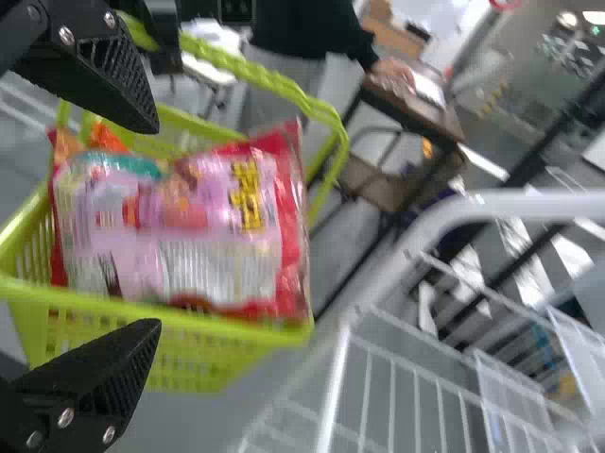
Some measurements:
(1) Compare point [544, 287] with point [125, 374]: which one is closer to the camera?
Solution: Point [125, 374].
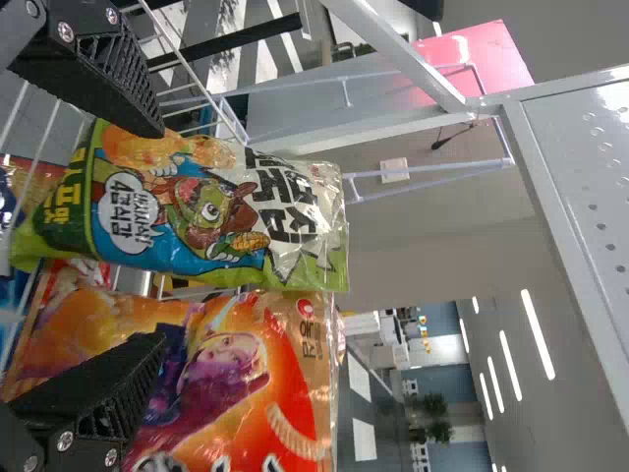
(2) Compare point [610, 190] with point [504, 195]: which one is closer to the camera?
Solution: Point [610, 190].
